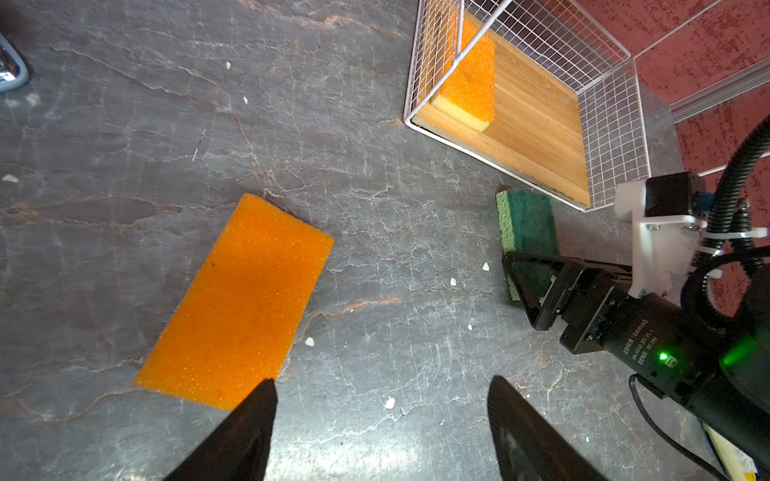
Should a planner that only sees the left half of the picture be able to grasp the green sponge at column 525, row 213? no
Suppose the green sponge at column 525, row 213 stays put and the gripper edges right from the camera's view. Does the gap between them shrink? yes
